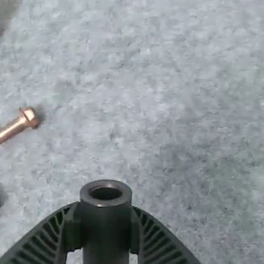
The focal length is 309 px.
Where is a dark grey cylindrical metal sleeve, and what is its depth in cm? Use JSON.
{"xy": [105, 237], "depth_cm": 11.5}
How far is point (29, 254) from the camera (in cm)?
9.7
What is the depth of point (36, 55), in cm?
28.9
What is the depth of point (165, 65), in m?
0.267
